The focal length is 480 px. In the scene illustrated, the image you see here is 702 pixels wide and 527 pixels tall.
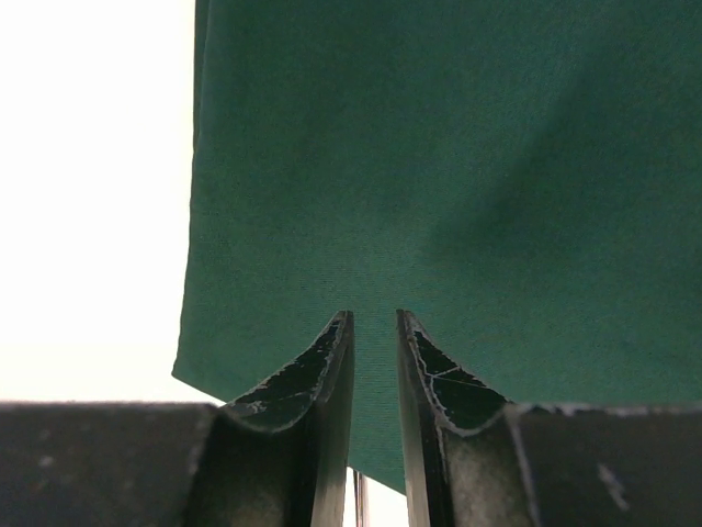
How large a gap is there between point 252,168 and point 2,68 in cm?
13.6

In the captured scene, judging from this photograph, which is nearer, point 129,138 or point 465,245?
point 465,245

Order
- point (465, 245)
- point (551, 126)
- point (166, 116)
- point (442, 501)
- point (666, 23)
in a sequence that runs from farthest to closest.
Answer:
point (166, 116), point (465, 245), point (551, 126), point (666, 23), point (442, 501)

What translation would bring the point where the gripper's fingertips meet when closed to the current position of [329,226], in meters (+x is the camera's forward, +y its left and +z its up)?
(0.039, 0.015, 0.032)

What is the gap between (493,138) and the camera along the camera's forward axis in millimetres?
150

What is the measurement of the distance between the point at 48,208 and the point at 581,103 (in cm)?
25.8

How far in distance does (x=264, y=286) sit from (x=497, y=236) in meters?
0.10

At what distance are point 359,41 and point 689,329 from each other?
0.477 ft

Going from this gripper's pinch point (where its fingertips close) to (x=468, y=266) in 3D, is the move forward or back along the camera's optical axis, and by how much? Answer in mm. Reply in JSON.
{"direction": "forward", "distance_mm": 23}

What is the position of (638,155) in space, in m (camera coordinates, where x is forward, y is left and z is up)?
(0.136, -0.086, 0.032)

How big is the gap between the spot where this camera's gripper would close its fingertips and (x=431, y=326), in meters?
0.05

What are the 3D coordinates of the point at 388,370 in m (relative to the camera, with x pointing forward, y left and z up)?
(0.208, -0.017, -0.047)

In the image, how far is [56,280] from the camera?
285mm

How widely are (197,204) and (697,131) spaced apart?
0.18m

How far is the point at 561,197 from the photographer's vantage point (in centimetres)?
15.0

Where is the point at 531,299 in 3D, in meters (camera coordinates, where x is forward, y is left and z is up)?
(0.169, -0.066, -0.013)

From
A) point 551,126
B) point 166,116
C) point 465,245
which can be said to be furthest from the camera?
point 166,116

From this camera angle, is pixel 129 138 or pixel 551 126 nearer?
pixel 551 126

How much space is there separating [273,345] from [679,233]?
171 millimetres

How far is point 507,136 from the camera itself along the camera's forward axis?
0.15 meters

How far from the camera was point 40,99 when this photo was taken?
226mm

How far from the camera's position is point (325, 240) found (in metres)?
0.19

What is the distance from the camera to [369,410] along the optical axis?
8.67 inches

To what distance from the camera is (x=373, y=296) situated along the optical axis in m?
0.19

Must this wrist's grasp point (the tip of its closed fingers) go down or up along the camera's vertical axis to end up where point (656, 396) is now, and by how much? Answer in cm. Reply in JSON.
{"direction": "down", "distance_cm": 3.2}

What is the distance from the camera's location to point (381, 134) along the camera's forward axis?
0.539 ft
